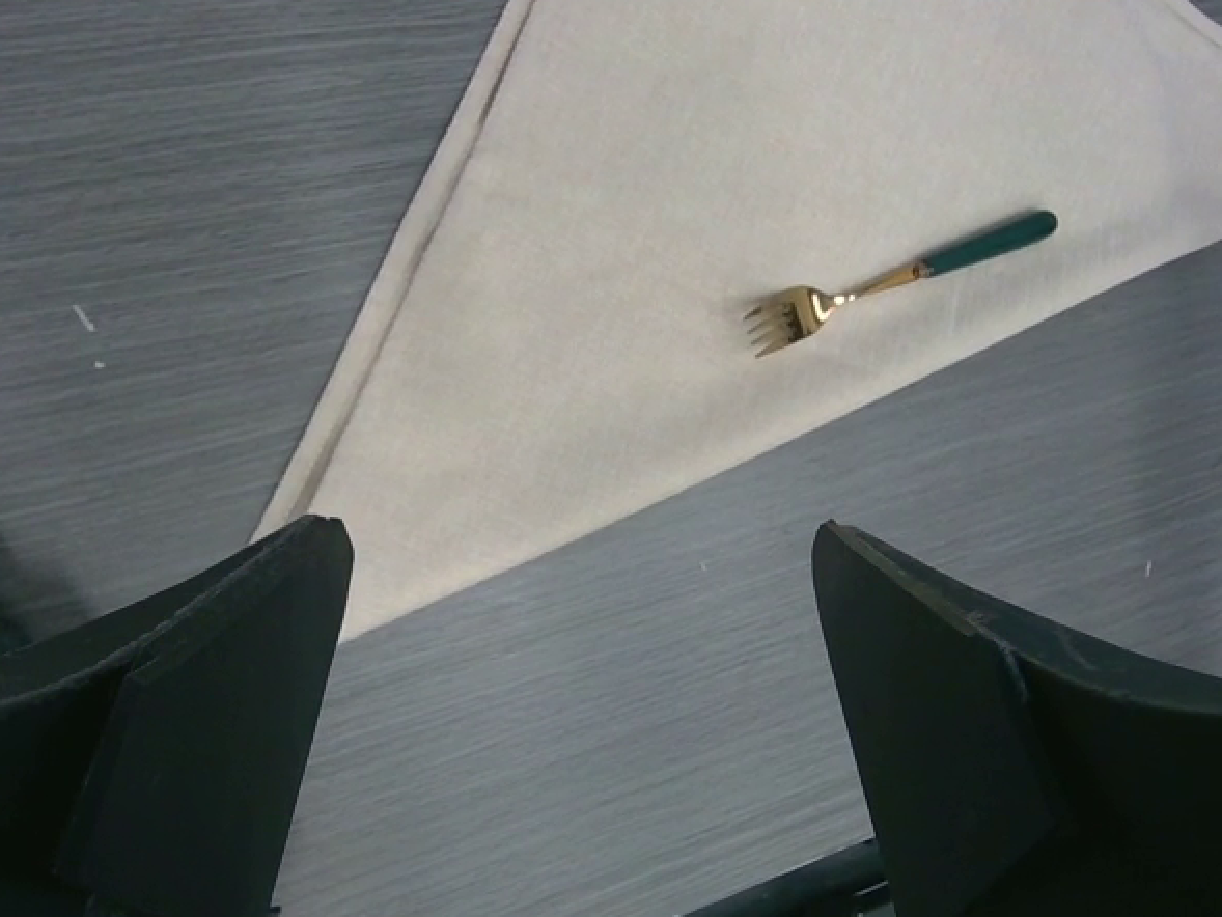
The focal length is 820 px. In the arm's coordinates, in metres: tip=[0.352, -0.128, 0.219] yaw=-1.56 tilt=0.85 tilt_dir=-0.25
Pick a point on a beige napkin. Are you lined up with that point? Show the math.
Beige napkin: pixel (704, 123)
Going straight down, the gripper lands at: (445, 450)
Offset right in the picture ≈ 0.114 m
Offset up in the picture ≈ 0.144 m
Picture right, in the arm's axes = (cos(yaw), sin(yaw)) = (cos(-1.56), sin(-1.56)) = (0.011, -1.000)
Picture up, in the arm's axes = (-sin(yaw), cos(yaw)) = (1.000, 0.011)
Move = offset right * picture right + offset up * picture up = 0.114 * (0.011, -1.000) + 0.144 * (1.000, 0.011) = (0.145, -0.112) m
Target = tip + move = (0.352, -0.128) + (0.145, -0.112) = (0.497, -0.240) m
Length of the move = sqrt(0.145^2 + (-0.112)^2) = 0.183 m
Lined up (within 0.02 m)? 0.183 >= 0.02, so no
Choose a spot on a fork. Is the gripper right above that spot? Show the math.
Fork: pixel (799, 310)
Going straight down, the gripper lands at: (445, 450)
Offset right in the picture ≈ 0.164 m
Offset up in the picture ≈ 0.063 m
Picture right, in the arm's axes = (cos(yaw), sin(yaw)) = (cos(-1.56), sin(-1.56)) = (0.011, -1.000)
Picture up, in the arm's axes = (-sin(yaw), cos(yaw)) = (1.000, 0.011)
Move = offset right * picture right + offset up * picture up = 0.164 * (0.011, -1.000) + 0.063 * (1.000, 0.011) = (0.065, -0.163) m
Target = tip + move = (0.352, -0.128) + (0.065, -0.163) = (0.417, -0.291) m
Length of the move = sqrt(0.065^2 + (-0.163)^2) = 0.175 m
Lined up (within 0.02 m)? 0.175 >= 0.02, so no
